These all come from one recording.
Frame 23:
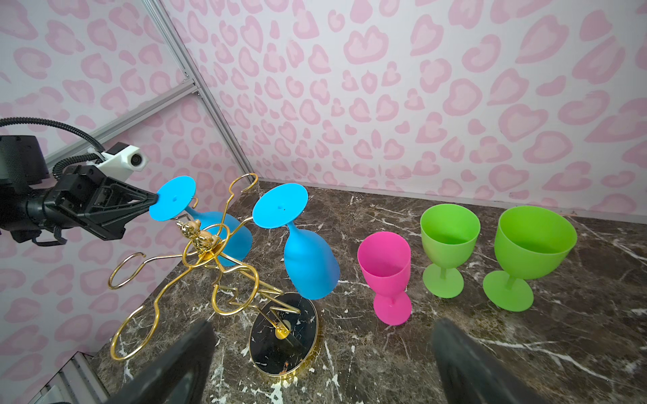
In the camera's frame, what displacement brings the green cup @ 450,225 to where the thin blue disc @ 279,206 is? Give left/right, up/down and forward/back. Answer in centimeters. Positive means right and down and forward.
[-28.3, -3.2, -10.3]

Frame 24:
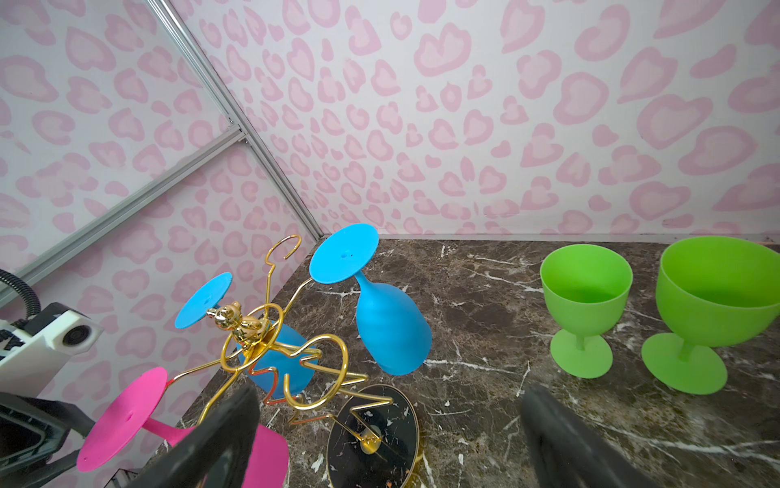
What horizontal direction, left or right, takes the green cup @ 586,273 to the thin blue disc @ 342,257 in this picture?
left

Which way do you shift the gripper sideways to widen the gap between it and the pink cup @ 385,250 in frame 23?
left

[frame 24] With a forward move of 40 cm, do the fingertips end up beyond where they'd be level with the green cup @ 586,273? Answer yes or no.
yes

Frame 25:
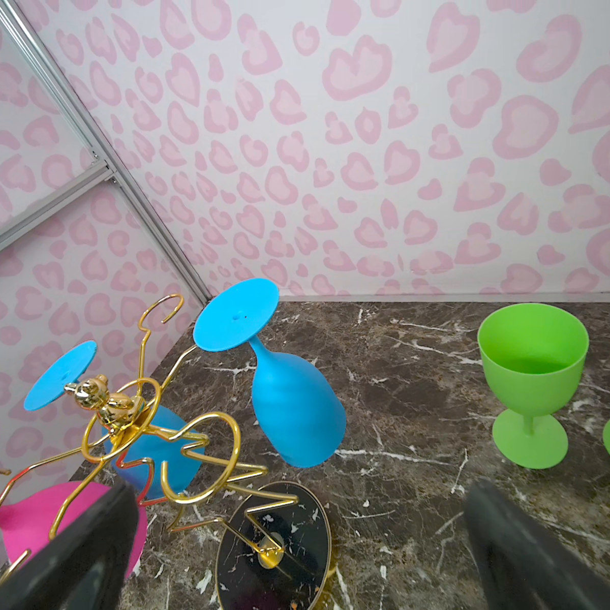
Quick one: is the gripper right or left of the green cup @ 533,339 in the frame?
left

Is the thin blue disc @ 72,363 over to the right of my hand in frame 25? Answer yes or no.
no

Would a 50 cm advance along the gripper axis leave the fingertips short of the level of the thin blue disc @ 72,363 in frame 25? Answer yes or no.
no

